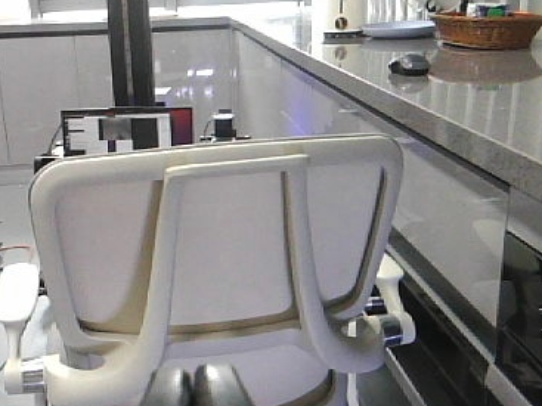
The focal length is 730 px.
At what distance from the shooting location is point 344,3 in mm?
2225

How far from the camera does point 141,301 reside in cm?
85.3

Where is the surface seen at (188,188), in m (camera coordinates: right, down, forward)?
(-0.087, -0.016, 0.768)

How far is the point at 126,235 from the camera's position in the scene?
2.635 feet

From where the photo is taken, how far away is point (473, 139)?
3.060ft

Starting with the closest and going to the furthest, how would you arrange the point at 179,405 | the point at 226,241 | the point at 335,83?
1. the point at 179,405
2. the point at 226,241
3. the point at 335,83

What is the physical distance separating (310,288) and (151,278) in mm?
188

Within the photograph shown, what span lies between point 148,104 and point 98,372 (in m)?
1.30

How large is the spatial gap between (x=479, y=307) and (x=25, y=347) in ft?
1.94

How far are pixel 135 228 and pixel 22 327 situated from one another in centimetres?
24.6

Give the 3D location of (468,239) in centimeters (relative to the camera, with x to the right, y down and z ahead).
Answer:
(25.7, 4.9, 99.5)

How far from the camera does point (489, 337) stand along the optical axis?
0.95 metres

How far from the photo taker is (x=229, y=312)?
0.88 metres

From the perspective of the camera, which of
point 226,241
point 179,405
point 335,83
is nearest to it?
point 179,405

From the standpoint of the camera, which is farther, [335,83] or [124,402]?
[335,83]

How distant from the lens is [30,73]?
12.424 ft

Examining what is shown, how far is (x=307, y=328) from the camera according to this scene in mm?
870

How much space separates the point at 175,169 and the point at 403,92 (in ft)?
2.06

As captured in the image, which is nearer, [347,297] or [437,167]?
[347,297]

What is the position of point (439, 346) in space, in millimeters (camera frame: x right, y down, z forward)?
(247, 213, 1117)

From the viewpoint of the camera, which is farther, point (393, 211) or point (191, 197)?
point (393, 211)

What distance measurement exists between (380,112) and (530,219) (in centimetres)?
53.7

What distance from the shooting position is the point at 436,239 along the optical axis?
1113 millimetres
